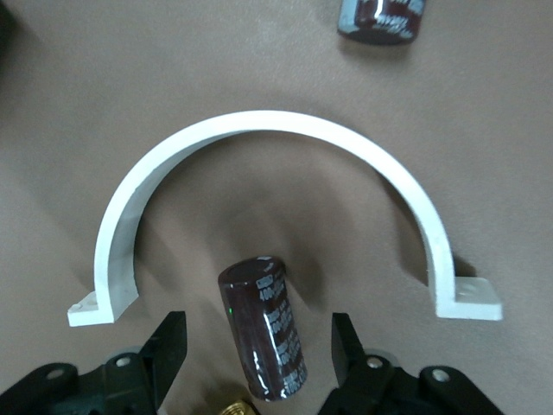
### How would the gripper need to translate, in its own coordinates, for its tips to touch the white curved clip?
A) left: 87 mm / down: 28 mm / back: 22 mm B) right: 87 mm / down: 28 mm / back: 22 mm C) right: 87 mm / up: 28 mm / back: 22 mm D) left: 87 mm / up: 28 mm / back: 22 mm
C)

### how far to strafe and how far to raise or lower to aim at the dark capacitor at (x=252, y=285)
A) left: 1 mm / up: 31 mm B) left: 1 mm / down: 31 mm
A)

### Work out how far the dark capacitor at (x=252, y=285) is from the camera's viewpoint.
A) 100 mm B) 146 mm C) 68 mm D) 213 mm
B)

